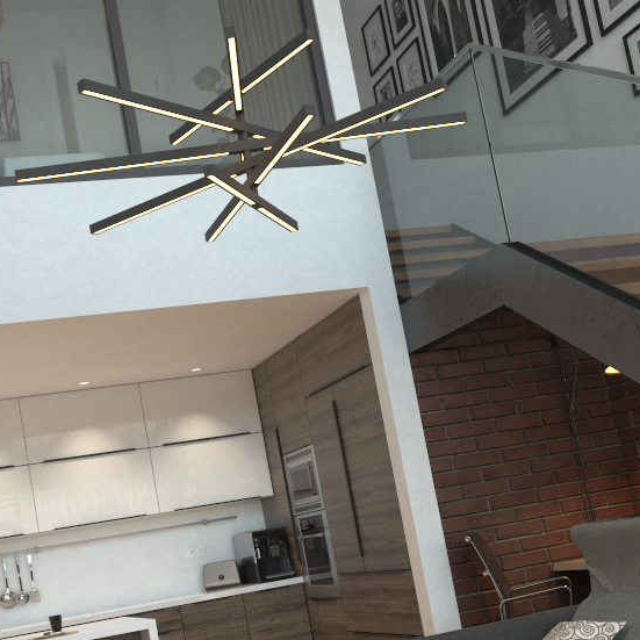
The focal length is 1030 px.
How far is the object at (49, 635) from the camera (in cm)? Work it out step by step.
Endpoints: (32, 638), (71, 631)
Actual size ≈ 19.4 cm
Size in the image = √((71 − 32)² + (638 − 631)²) = 40 px
Depth = focal length × actual size ÷ size in the image = 1030 × 19.4 ÷ 40 = 499.6 cm
